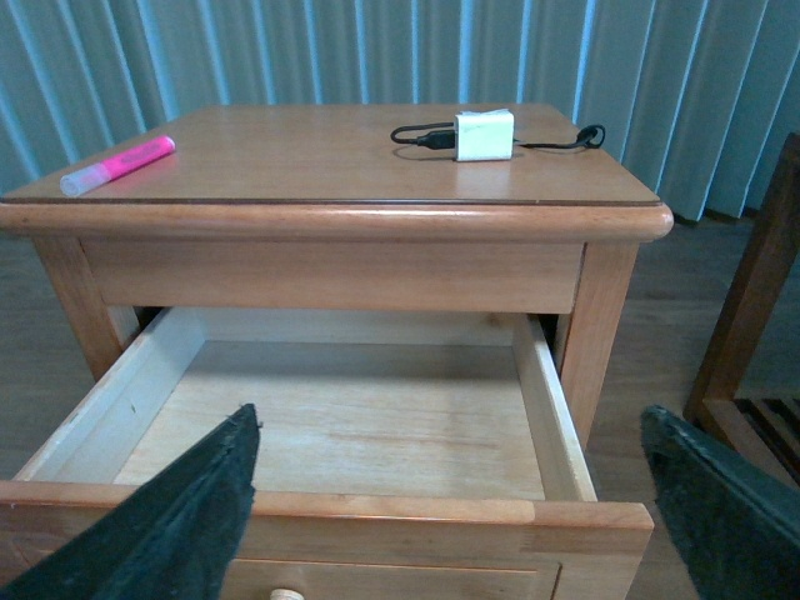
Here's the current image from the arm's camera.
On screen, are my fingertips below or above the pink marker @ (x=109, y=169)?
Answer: below
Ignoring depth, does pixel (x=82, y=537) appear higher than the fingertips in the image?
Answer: no
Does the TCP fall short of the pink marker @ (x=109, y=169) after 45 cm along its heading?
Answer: no
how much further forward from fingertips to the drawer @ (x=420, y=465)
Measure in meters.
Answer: 0.201
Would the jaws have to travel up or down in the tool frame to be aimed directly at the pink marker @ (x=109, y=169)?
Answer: down
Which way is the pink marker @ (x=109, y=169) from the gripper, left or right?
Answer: left
